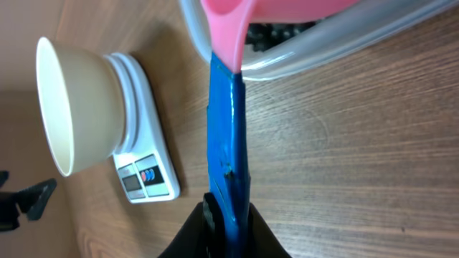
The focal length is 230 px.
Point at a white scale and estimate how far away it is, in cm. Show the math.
Location: (144, 165)
Edge pixels: (111, 54), (154, 200)
Size in pixels = √((154 - 111)² + (200 - 54)²) = 152 px
Physical size ≈ 20.2 cm
Depth = focal length × physical size / size in pixels = 230 × 20.2 / 152 = 30.6 cm
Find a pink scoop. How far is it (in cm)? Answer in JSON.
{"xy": [230, 13], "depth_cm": 6.6}
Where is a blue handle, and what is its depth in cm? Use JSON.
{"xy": [226, 142], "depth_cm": 7.0}
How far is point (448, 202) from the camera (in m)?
0.119
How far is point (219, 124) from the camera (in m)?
0.073
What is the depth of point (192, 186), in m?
0.277
